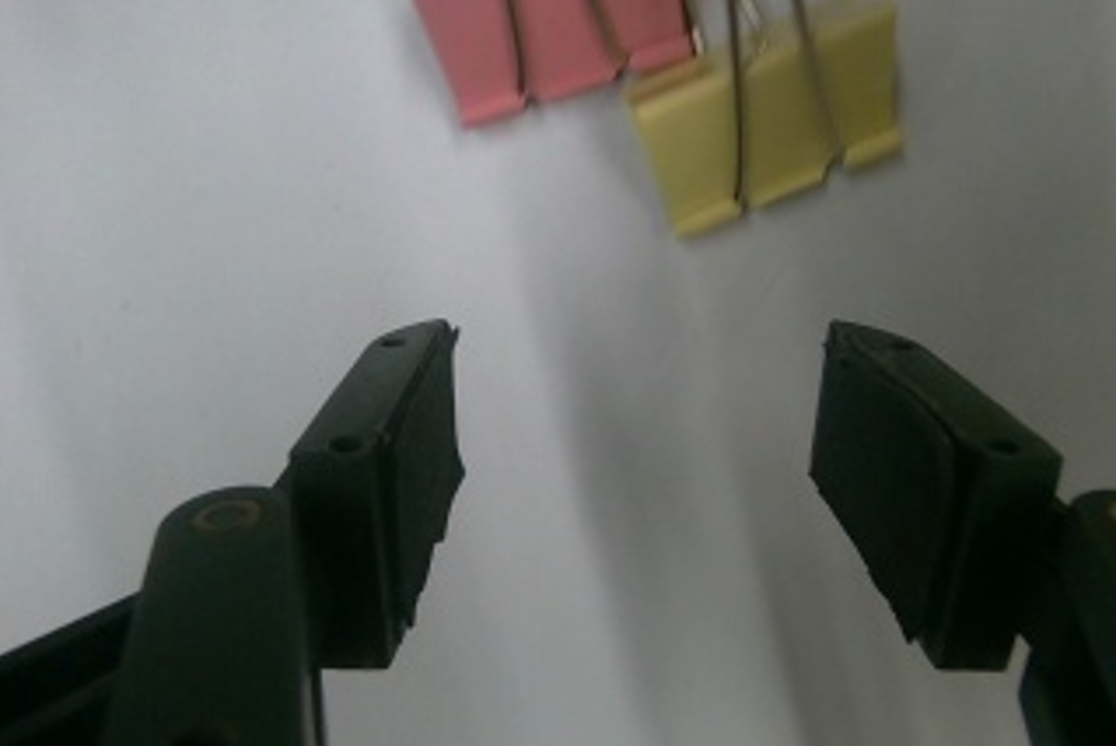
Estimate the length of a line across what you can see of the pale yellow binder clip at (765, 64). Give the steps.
Physical span ~ 4.2 cm
Edges: (633, 119), (892, 13)
Apparent span = sqrt((892 - 633)**2 + (119 - 13)**2) = 280 px
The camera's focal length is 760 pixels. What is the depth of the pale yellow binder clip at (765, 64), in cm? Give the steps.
Depth = focal length * physical span / apparent span = 760 * 4.2 / 280 = 11.4 cm
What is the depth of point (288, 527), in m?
0.068
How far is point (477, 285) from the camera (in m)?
0.143
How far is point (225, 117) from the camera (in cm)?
14.2
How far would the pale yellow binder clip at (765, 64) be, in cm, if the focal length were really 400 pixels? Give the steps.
Depth = focal length * physical span / apparent span = 400 * 4.2 / 280 = 6.0 cm
